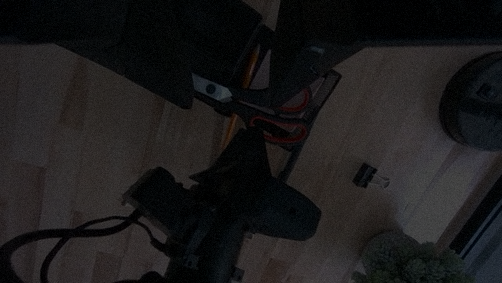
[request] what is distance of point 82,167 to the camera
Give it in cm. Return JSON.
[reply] {"answer_cm": 34.9}
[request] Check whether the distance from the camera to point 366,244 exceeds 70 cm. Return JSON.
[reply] {"answer": false}
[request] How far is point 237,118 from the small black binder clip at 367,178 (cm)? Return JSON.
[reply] {"answer_cm": 20.4}
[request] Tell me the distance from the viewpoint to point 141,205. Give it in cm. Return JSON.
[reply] {"answer_cm": 18.9}
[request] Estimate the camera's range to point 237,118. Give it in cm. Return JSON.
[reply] {"answer_cm": 31.6}
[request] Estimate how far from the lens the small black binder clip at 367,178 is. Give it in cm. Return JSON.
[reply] {"answer_cm": 35.9}
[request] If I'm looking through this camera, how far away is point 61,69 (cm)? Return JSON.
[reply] {"answer_cm": 30.7}
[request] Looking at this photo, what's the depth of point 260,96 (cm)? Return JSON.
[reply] {"answer_cm": 28.1}
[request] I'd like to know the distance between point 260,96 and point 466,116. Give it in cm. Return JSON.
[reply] {"answer_cm": 26.1}
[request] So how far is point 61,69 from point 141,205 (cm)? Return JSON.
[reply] {"answer_cm": 23.4}
